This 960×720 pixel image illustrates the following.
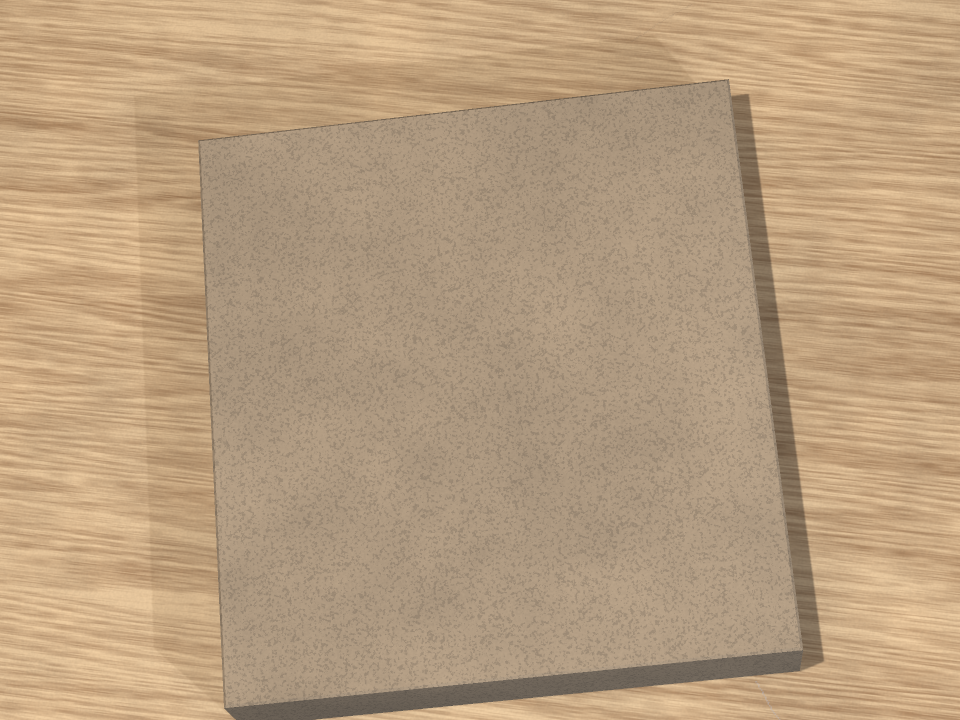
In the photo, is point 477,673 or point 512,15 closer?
point 477,673

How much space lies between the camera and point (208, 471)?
77.2 centimetres

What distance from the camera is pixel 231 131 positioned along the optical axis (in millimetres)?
812

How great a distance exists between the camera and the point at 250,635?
0.719 meters

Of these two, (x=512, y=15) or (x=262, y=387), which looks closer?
(x=262, y=387)

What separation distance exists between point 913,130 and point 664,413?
0.461 feet

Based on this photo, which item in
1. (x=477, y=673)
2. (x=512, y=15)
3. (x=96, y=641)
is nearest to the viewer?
(x=477, y=673)

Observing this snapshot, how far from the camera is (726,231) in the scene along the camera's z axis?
0.748 metres

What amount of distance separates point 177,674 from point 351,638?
69 millimetres

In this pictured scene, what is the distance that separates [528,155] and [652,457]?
0.110 metres

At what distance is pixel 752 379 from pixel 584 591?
0.085 meters

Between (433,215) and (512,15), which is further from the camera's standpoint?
(512,15)

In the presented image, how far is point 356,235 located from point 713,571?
0.159 meters

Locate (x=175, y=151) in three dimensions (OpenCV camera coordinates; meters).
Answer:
(-0.105, -0.072, 0.811)

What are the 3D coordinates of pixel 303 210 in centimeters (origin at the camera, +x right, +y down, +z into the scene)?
(-5.7, -4.8, 76.4)

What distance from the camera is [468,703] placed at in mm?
737

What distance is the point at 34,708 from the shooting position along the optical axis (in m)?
0.751

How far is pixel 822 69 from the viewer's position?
0.799 meters

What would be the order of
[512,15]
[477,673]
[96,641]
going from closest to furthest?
[477,673], [96,641], [512,15]

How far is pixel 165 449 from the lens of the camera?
776 millimetres

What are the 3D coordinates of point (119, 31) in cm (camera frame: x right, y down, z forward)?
(-12.6, -11.5, 82.9)

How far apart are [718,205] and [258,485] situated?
0.170m

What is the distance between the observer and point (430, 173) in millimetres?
764
